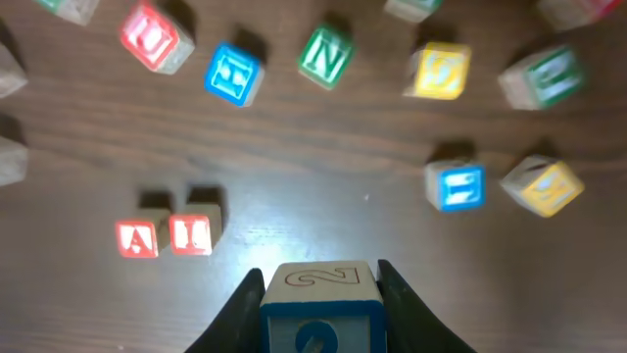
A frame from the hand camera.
Suppose someone rolled the yellow cube at 441,62 directly at the block at 323,312. Would it head toward the right or left of the photo?
left
When handing tools across in bottom-to-top image order, which of the blue-faced cube at 233,77 or the block at 323,312 passes over first?
the block
Horizontally in the camera view, the space between the block at 323,312 and the yellow cube at 441,62 lies on which side of the yellow cube at 441,62, left or right?
left
Would the block at 323,312 need a longer hook than the blue-faced cube at 233,77 to pull it in to the camera?
no
With equal real widths, which would appear narrower in the image: the blue-faced cube at 233,77 or the block at 323,312?
the blue-faced cube
